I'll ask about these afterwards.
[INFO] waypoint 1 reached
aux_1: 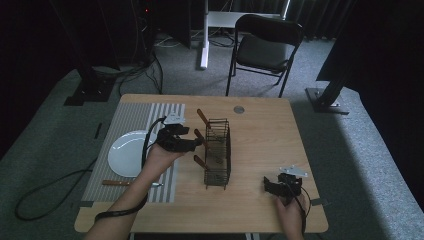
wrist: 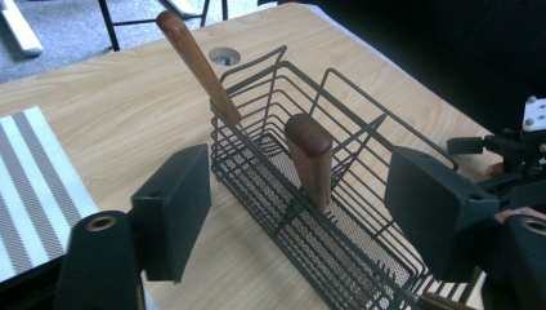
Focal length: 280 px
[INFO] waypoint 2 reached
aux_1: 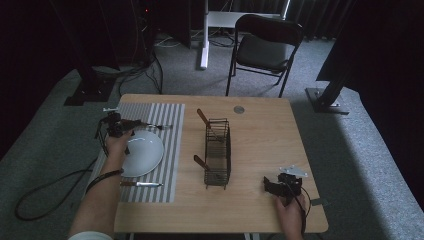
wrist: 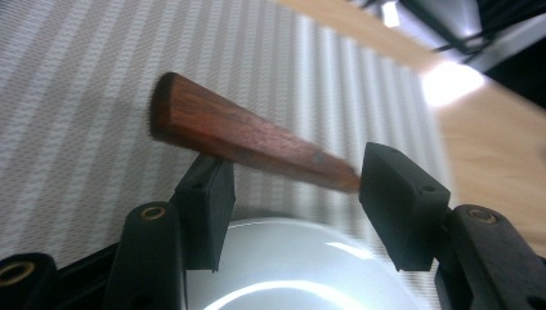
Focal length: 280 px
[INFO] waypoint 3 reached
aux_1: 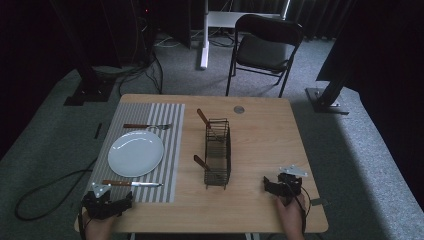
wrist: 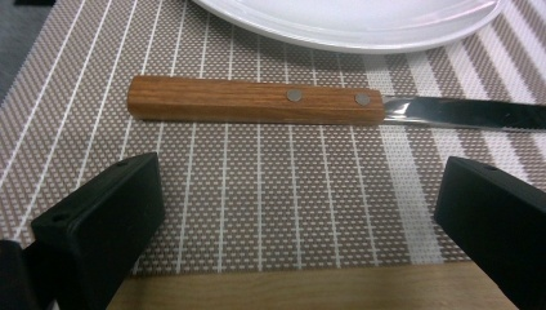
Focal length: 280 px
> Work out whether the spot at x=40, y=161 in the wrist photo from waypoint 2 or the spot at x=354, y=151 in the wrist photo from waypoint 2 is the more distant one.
The spot at x=354, y=151 in the wrist photo from waypoint 2
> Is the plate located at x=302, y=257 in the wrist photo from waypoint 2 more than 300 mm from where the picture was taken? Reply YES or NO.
NO
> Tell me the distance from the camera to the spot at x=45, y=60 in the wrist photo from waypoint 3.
Roughly 123 mm
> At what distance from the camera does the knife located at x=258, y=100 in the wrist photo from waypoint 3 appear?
Roughly 107 mm
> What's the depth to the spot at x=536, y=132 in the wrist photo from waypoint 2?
Roughly 372 mm
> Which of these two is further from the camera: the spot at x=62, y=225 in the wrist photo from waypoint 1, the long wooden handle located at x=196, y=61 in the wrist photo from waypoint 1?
The spot at x=62, y=225 in the wrist photo from waypoint 1
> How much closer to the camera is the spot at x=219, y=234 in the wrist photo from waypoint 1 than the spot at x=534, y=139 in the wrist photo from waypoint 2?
85 mm
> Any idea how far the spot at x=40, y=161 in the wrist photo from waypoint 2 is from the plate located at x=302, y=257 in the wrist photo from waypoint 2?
Roughly 118 mm
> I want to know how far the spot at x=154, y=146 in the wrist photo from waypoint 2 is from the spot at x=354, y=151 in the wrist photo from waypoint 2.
Roughly 127 mm
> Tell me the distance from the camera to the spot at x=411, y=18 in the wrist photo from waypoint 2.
Roughly 880 mm
